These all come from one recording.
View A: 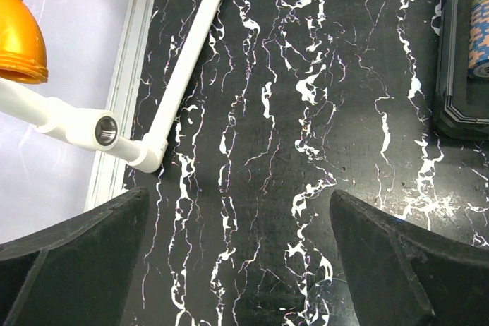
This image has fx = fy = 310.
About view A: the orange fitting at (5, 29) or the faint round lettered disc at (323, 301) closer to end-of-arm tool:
The orange fitting
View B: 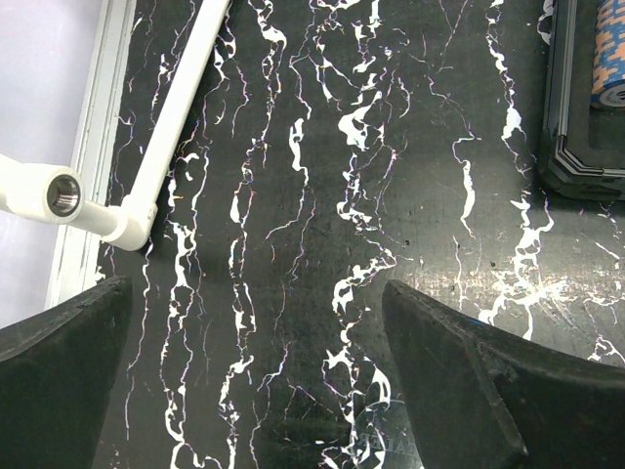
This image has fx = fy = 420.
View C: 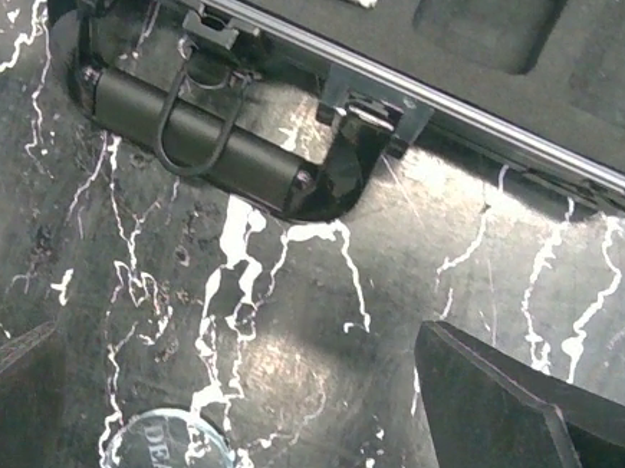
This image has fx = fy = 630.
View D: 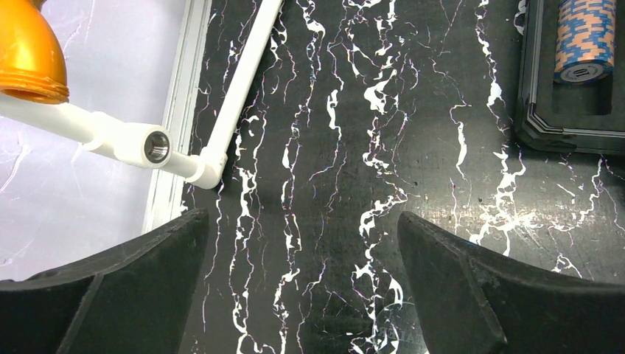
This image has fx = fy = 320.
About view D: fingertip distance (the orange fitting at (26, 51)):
11.6 centimeters
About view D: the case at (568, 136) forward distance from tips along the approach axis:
11.6 centimeters
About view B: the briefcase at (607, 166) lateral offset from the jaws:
Right: 22.0 centimeters
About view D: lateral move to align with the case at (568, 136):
Right: 22.3 centimeters
